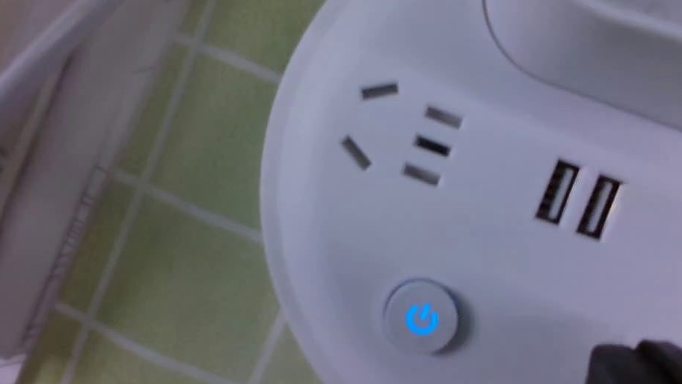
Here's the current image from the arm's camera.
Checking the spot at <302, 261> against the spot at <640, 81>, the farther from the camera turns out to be the spot at <302, 261>.
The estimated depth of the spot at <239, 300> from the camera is 18 cm.
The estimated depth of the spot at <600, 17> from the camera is 9 cm.
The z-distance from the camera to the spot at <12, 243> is 18 cm.
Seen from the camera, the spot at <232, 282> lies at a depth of 18 cm.
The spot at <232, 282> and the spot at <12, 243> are 6 cm apart.
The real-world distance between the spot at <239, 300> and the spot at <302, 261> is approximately 4 cm.
